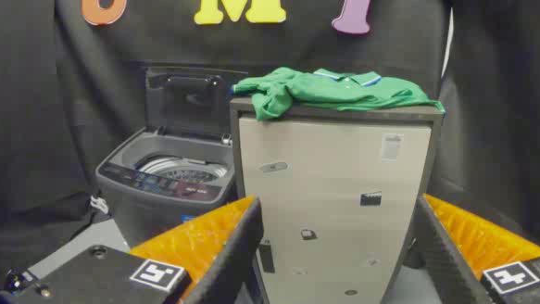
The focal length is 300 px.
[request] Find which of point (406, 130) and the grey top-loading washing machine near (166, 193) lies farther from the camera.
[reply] grey top-loading washing machine near (166, 193)
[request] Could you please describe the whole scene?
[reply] A beige cabinet with a green garment on top stands beside a dark top-loading washing machine with its lid open. Behind them hangs a black backdrop with colourful letters along the top. Orange and black gripper fingers with printed markers reach in from the lower left and right.
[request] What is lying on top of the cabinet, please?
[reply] A green shirt.
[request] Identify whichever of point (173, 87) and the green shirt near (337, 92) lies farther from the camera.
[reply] point (173, 87)
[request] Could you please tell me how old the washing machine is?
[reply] I'm afraid I can't tell the washing machine's age from this photo.
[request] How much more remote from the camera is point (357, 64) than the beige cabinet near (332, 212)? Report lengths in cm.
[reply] 40.0
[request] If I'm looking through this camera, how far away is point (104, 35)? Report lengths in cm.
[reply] 111.1
